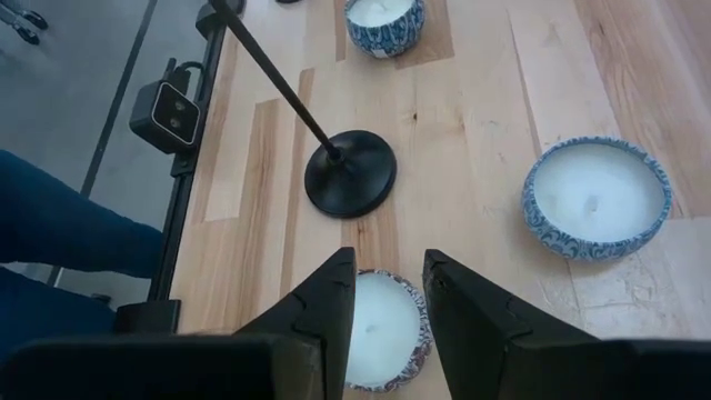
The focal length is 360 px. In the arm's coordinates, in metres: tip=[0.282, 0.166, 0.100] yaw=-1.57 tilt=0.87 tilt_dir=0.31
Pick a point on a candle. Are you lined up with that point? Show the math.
Candle: pixel (382, 322)
Where the gripper would land if it went straight down: (442, 317)
Offset right in the image ~ -0.027 m
Offset up in the image ~ -0.006 m
Image right, in the arm's axes = (cos(yaw), sin(yaw)) = (cos(-1.57), sin(-1.57)) = (0.001, -1.000)
Image up, in the arm's axes = (-sin(yaw), cos(yaw)) = (1.000, 0.001)
Move = offset right * image right + offset up * image up = -0.027 * (0.001, -1.000) + (-0.006) * (1.000, 0.001) = (-0.006, 0.027) m
New position = tip + move = (0.282, 0.166) + (-0.006, 0.027) = (0.276, 0.193) m
Distance to move = sqrt((-0.006)**2 + 0.027**2) = 0.028 m
Lined up (within 0.02 m)? 0.028 >= 0.02, so no
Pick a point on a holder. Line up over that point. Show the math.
Holder: pixel (350, 172)
Where the gripper would land if it went straight down: (442, 317)
Offset right in the image ~ -0.051 m
Offset up in the image ~ 0.097 m
Image right, in the arm's axes = (cos(yaw), sin(yaw)) = (cos(-1.57), sin(-1.57)) = (0.001, -1.000)
Image up, in the arm's axes = (-sin(yaw), cos(yaw)) = (1.000, 0.001)
Move = offset right * image right + offset up * image up = -0.051 * (0.001, -1.000) + 0.097 * (1.000, 0.001) = (0.097, 0.051) m
New position = tip + move = (0.282, 0.166) + (0.097, 0.051) = (0.379, 0.217) m
Distance to move = sqrt(0.097**2 + 0.051**2) = 0.110 m
Already lined up (within 0.02 m)? 0.110 >= 0.02, so no
